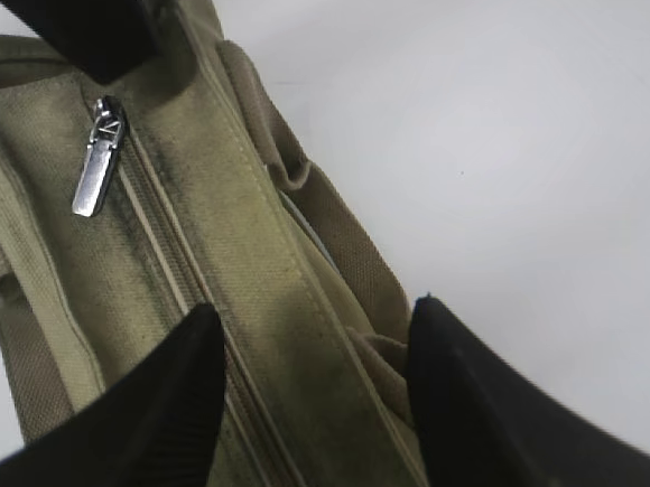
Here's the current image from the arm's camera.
**Question:** Pixel column 621, row 245 and pixel column 509, row 378: which is further from the camera?
**Answer:** Pixel column 621, row 245 is the farther one.

**Question:** From this vantage point, how far off is pixel column 550, row 269?
**Answer:** About 34.2 cm.

**Question:** Which lies at a shorter distance from the camera: pixel column 180, row 424 or pixel column 371, row 29?
**Answer:** Pretty sure it's pixel column 180, row 424.

